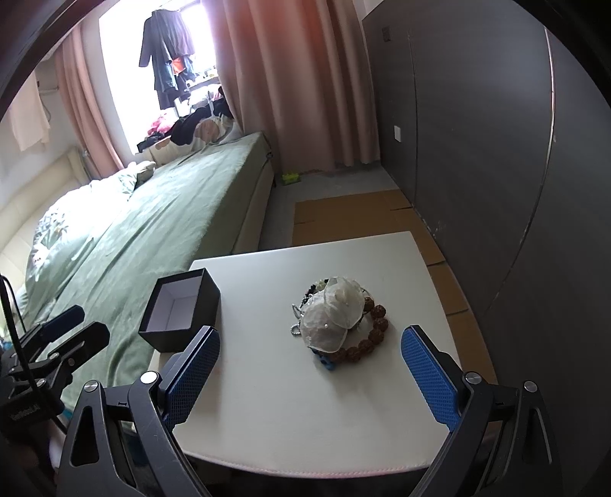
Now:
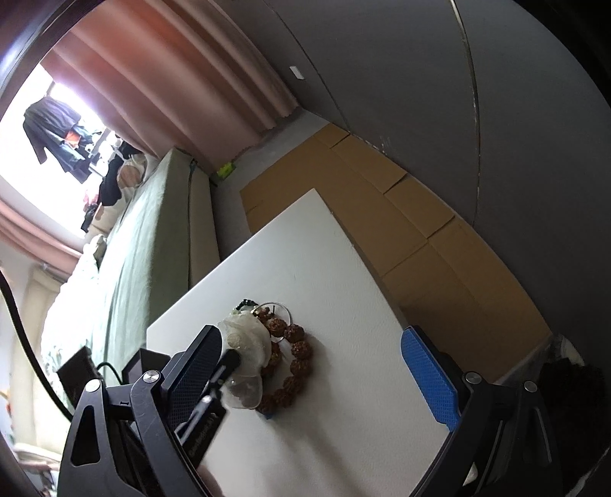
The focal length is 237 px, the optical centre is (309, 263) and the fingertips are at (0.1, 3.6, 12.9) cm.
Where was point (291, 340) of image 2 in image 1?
[376, 315]
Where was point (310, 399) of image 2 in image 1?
[374, 362]
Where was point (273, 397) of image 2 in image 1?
[347, 351]
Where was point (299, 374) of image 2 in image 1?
[375, 340]
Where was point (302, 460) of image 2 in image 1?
[346, 411]
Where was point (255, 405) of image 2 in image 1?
[332, 351]
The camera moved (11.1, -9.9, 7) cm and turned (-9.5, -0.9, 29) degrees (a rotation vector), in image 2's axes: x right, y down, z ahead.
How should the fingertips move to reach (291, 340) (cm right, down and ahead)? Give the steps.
Same point in image 1: (376, 315)
Lens distortion: small
Without the rotation = (376, 315) rotated by (9.5, 0.9, -29) degrees = (386, 237)
Shift in y = 237 - 340 = -103 px
Pixels from centre = 237 - 263 = -26 px
Depth = (focal length × move down - pixels from centre × move ahead) / shift = (237 × (-9.9) - (-26) × 7) / (-103) = (-2346.3 - (-182)) / (-103) = -2164.3 / (-103) = 21.0 cm
Right of the camera ≈ -1.7 cm
Down from the camera ≈ 7.2 cm
From the fingertips = (right, down, depth) - fingertips = (-1.7, 7.2, 21.0) - (0.1, 3.6, 12.9) = (-1.8, 3.6, 8.1) cm
Is that point where the fingertips would close? no
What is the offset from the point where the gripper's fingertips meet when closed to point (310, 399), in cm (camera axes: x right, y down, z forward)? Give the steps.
Same point in image 1: (374, 362)
Lens distortion: too large to triangulate
Estimated depth ≈ 18.5 cm
Right of the camera ≈ 0.1 cm
Down from the camera ≈ 12.1 cm
From the fingertips = (right, down, depth) - fingertips = (0.1, 12.1, 18.5) - (0.1, 3.6, 12.9) = (0.0, 8.5, 5.6) cm
Is that point where the fingertips would close? no
